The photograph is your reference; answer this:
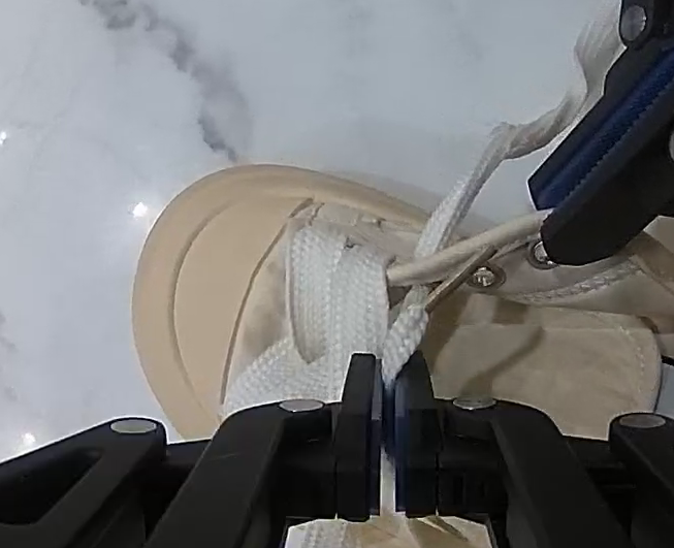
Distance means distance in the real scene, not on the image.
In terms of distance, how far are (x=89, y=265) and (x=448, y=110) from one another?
0.527 ft

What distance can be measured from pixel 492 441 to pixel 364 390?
1.13 inches

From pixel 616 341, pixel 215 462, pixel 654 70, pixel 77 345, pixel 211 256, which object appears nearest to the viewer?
pixel 215 462

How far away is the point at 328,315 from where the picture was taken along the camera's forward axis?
0.184 m

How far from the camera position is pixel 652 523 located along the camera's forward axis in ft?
0.272

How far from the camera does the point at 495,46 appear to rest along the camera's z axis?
0.277 metres

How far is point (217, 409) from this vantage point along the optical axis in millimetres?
215

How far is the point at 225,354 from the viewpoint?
0.703ft

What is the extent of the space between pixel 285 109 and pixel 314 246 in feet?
0.407

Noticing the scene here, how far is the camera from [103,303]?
12.06 inches

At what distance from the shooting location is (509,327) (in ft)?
0.640

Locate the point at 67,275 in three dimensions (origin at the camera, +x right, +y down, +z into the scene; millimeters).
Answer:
(-115, 2, 317)

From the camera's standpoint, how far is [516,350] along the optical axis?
0.639 ft

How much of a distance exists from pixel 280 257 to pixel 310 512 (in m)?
0.110

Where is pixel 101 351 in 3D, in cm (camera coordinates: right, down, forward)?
(-9.5, 3.2, 30.1)

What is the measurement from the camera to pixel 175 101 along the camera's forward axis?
32.1cm

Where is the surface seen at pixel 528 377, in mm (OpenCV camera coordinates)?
(49, 27, 195)

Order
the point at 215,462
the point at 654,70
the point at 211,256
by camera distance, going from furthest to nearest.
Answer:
the point at 211,256 > the point at 654,70 > the point at 215,462

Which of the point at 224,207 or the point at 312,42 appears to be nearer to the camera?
the point at 224,207

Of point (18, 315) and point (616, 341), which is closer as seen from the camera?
point (616, 341)

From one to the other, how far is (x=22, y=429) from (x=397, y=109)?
0.670ft

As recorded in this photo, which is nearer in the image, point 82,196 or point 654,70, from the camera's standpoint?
point 654,70

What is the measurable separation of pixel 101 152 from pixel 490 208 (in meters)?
0.175
